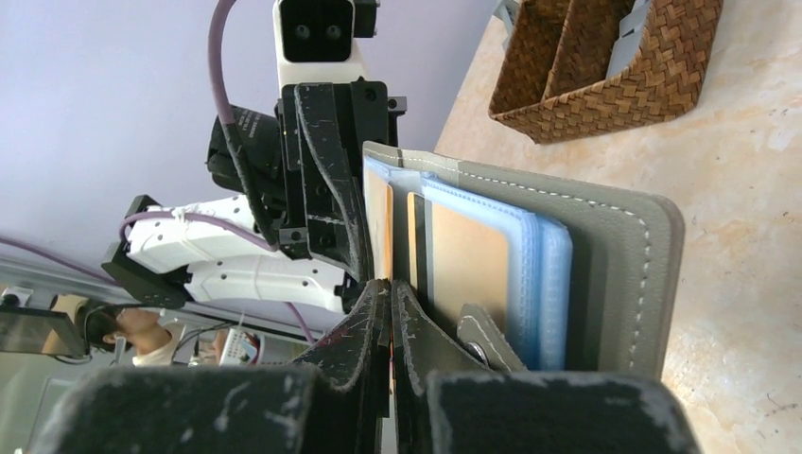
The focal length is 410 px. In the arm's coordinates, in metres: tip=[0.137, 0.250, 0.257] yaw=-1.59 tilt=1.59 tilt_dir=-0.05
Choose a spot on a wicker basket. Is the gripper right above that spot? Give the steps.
Wicker basket: at (555, 101)
Where the gripper would land: (759, 404)
Error right in the picture: about 0.010 m, ignoring height (the point only appears left of the landing spot because of the viewpoint)
Error up in the picture: about 0.254 m
Picture right, in the arm's axes = (cos(yaw), sin(yaw)) = (cos(-1.59), sin(-1.59)) = (-0.019, -1.000)
Picture up, in the arm's axes = (-sin(yaw), cos(yaw)) = (1.000, -0.019)
Move = error right * picture right + error up * picture up = 0.010 * (-0.019, -1.000) + 0.254 * (1.000, -0.019) = (0.254, -0.015) m
Goal = tip + move = (0.137, 0.250) + (0.254, -0.015) = (0.391, 0.235) m
Distance to move = sqrt(0.254^2 + (-0.015)^2) = 0.254 m
Lined up (within 0.02 m)? 0.254 >= 0.02, so no
